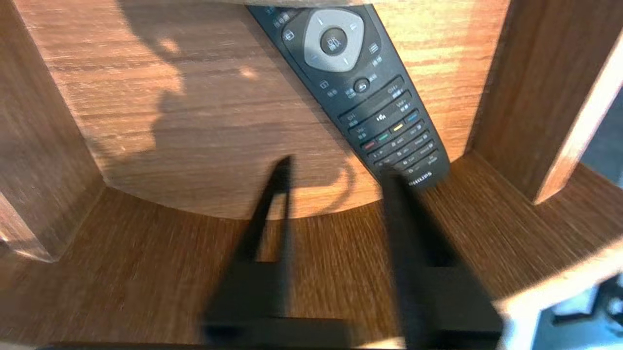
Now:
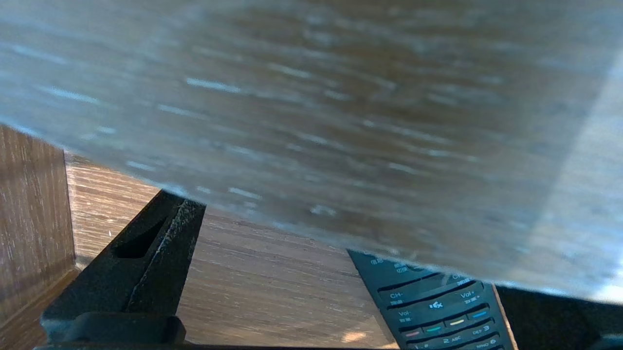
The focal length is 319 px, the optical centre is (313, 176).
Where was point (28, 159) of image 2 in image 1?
[37, 96]
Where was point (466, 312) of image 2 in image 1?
[403, 118]
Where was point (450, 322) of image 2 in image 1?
[393, 128]
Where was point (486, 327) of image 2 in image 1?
[419, 127]
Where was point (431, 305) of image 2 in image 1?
[378, 118]
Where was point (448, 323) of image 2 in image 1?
[392, 130]
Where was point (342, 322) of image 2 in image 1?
[322, 163]
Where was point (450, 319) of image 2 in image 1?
[393, 126]
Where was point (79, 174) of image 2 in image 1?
[78, 105]
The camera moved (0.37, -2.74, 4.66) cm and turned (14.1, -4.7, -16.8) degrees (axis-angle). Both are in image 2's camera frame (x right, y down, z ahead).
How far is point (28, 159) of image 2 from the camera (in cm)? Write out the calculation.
In image 1: (37, 96)
Lens distortion: small
Without the rotation = (37, 96) rotated by (-14.1, 4.7, 16.8) degrees = (112, 114)
Parallax in x = 112 - 28 = 84 px
Pixels from centre = 112 - 313 = -201 px
Depth = (focal length · move right - pixels from centre · move ahead) / parallax = (319 · 0.37 - (-201) · 4.66) / 84 = (118.03 - (-936.66)) / 84 = 1054.69 / 84 = 12.6 cm
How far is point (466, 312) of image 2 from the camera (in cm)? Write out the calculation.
In image 1: (403, 118)
Lens distortion: small
Without the rotation = (403, 118) rotated by (-14.1, 4.7, 16.8) degrees = (433, 229)
Parallax in y = 229 - 312 = -83 px
Pixels from centre = 229 - 176 = 53 px
Depth = (focal length · move down - pixels from centre · move ahead) / parallax = (319 · (-2.74) - 53 · 4.66) / (-83) = (-874.06 - 246.98) / (-83) = -1121.04 / (-83) = 13.5 cm
